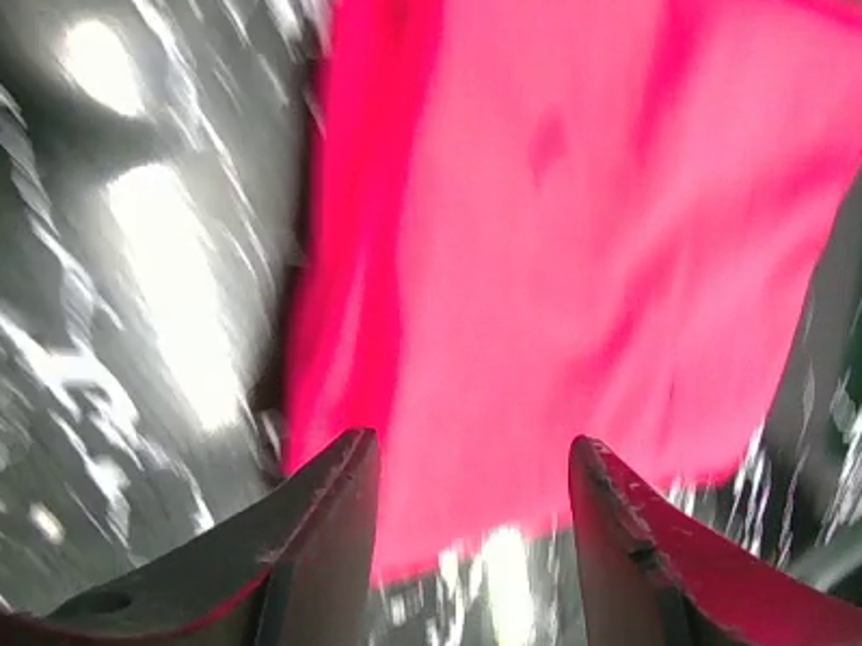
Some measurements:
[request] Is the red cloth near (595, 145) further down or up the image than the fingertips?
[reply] The red cloth near (595, 145) is further up in the image.
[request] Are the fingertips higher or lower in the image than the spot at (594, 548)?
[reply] In the image, the fingertips appear higher than the spot at (594, 548).
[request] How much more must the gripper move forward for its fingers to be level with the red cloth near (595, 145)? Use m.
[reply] The red cloth near (595, 145) is 0.145 meters ahead.
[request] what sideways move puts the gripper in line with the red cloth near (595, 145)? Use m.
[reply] It comes to 0.037 meters to the right.
